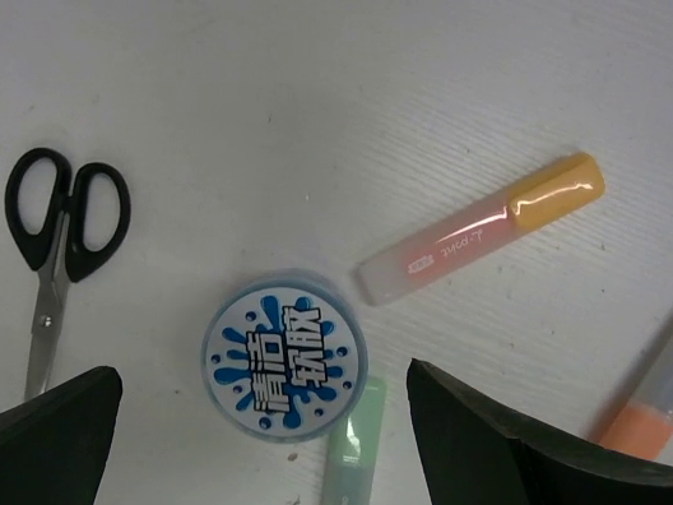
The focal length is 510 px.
The straight-line distance between the pink-orange marker at column 565, row 185 and the green marker at column 356, row 439 is 15 centimetres.
Taking its longest dimension, the pink-orange marker at column 565, row 185 measures about 12 centimetres.
The pink-orange marker at column 565, row 185 measures 2 centimetres across.
The pink-orange marker at column 565, row 185 is at a depth of 23 centimetres.
